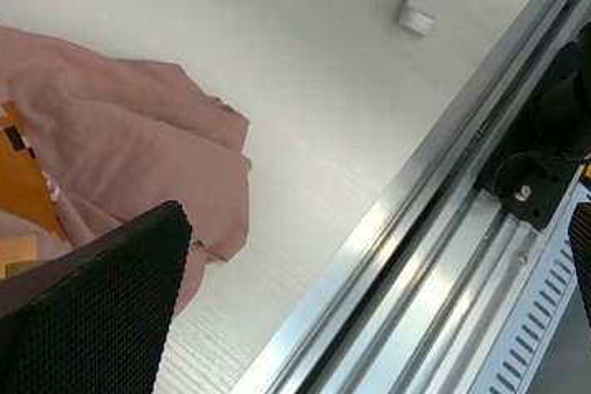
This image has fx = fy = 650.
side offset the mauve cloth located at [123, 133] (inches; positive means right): -6.0
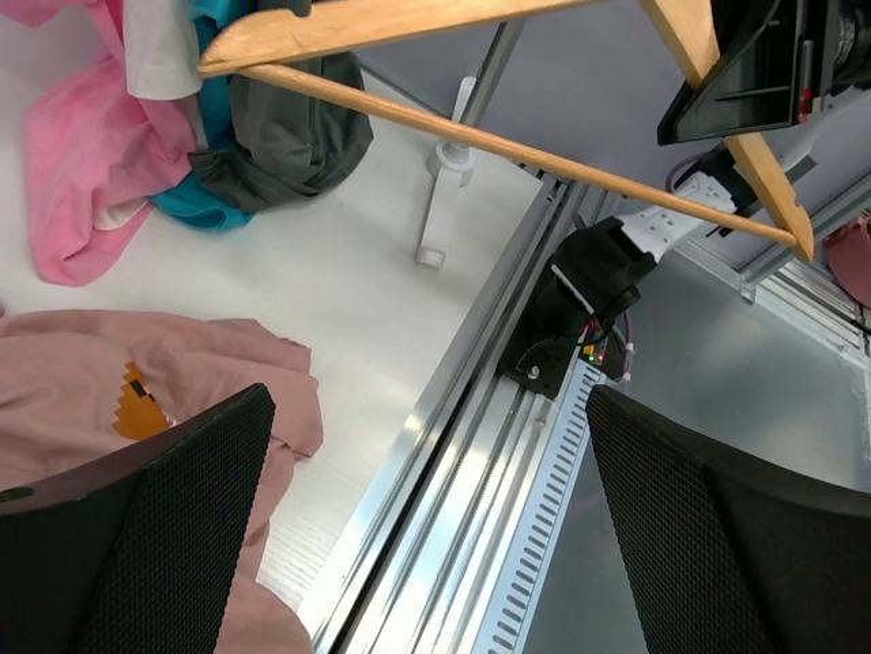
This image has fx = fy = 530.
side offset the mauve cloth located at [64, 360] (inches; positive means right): -10.3
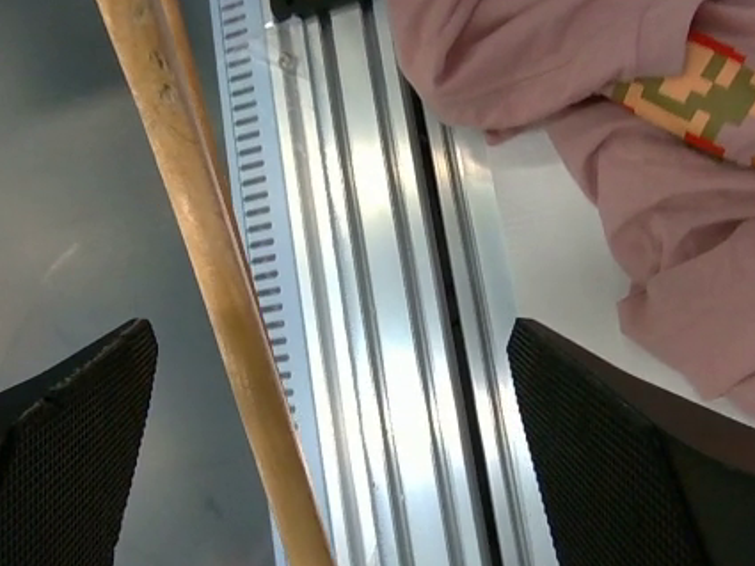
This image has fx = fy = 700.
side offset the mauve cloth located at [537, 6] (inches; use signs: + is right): 4.2
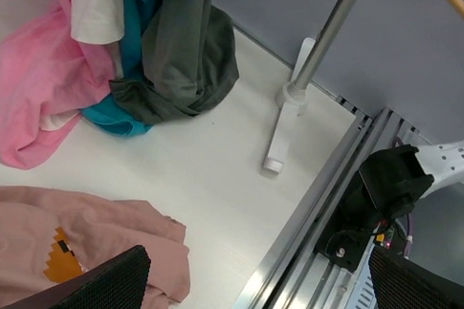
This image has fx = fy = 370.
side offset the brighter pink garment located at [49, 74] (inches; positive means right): -10.4
